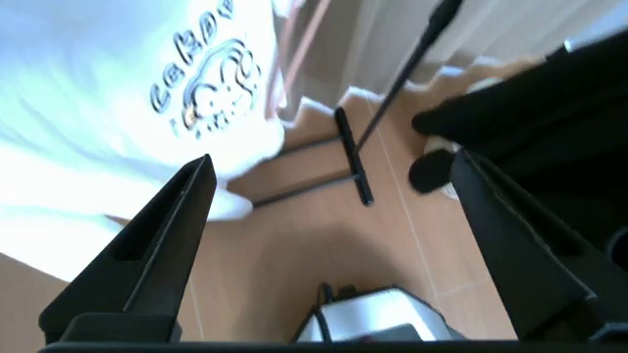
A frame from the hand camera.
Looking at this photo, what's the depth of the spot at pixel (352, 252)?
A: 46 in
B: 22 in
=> A
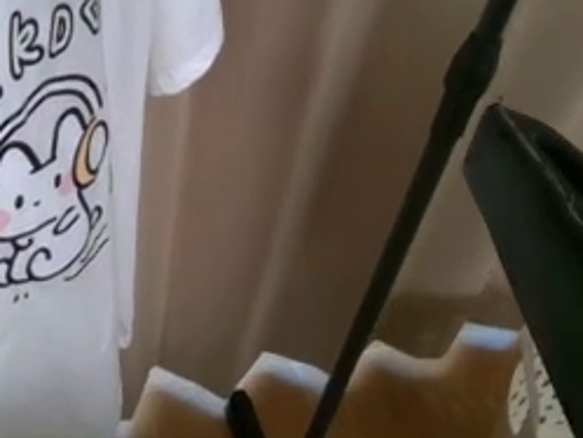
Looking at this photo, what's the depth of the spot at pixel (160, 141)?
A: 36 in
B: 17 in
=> A
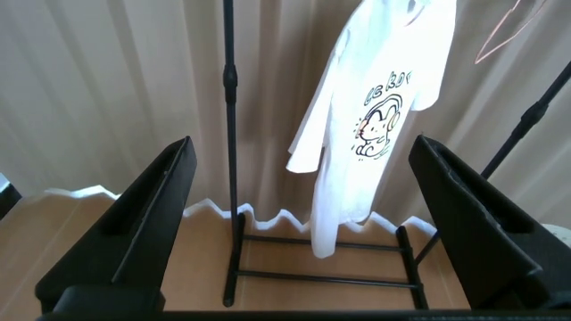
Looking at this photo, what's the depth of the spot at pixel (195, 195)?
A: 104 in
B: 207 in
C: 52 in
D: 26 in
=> C
